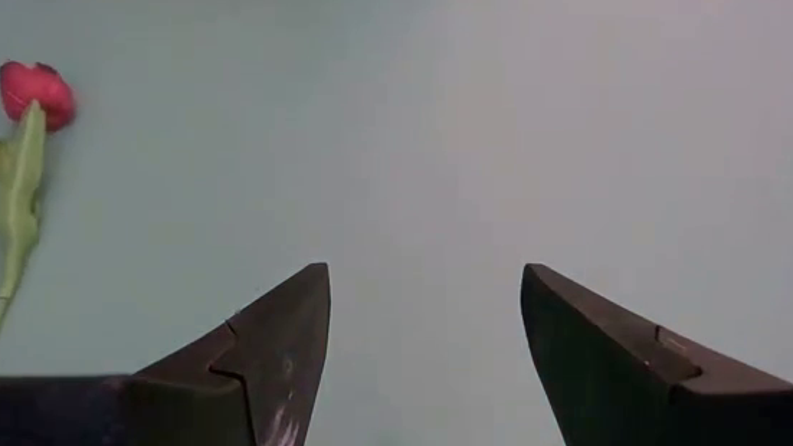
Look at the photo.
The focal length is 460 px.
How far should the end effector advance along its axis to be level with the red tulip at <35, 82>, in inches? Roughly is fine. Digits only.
8
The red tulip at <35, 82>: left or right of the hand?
left
